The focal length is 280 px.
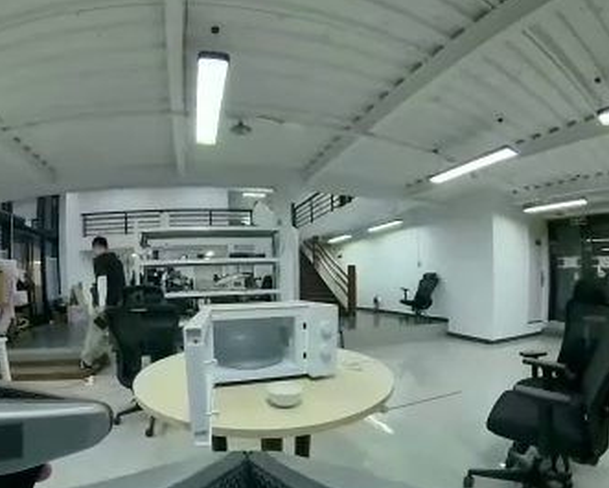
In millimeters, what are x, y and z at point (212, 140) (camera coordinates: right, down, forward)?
(-875, -1059, 2697)

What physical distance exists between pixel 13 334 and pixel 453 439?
21.229 ft

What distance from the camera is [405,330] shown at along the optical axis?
5.19 m

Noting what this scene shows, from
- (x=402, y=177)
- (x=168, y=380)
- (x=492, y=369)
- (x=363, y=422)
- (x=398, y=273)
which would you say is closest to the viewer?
(x=168, y=380)

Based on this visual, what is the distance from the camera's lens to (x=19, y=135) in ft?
6.95

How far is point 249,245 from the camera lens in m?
4.25

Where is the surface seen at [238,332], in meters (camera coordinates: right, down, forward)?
(-0.259, 0.347, 1.036)

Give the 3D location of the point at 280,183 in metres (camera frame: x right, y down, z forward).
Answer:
(-0.360, -0.963, 4.462)

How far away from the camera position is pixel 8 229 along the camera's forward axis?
12.106 feet

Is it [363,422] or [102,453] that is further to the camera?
[363,422]

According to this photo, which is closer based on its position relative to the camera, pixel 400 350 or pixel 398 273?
pixel 400 350

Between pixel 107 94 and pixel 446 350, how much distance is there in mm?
5543

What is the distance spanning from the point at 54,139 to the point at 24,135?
1.119 ft

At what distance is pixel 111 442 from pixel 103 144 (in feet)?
10.74

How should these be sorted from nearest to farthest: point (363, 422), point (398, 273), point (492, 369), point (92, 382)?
1. point (363, 422)
2. point (92, 382)
3. point (492, 369)
4. point (398, 273)

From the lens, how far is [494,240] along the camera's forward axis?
15.723 ft

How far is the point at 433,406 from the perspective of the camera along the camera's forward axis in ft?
7.25

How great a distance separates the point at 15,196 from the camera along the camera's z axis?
9.458 ft

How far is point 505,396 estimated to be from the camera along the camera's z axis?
1.27 m

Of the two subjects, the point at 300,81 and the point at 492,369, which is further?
the point at 492,369

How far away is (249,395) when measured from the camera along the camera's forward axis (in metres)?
0.73

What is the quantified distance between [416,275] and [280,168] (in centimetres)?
389.4

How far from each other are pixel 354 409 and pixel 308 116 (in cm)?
310.5
